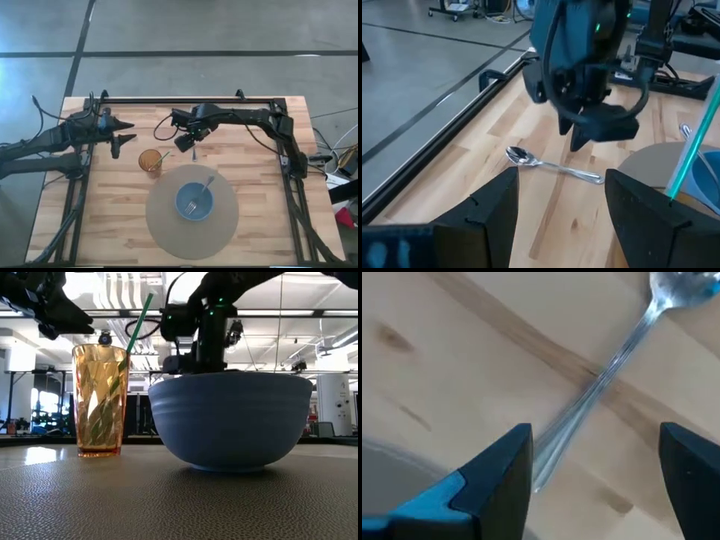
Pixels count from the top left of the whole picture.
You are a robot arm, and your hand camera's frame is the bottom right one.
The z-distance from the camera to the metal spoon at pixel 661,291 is sixteen centimetres.
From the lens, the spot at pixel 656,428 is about nineteen centimetres away.
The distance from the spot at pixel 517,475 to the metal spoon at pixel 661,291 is twelve centimetres.
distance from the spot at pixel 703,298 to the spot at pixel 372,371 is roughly seventeen centimetres
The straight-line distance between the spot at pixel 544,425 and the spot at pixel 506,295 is seven centimetres.
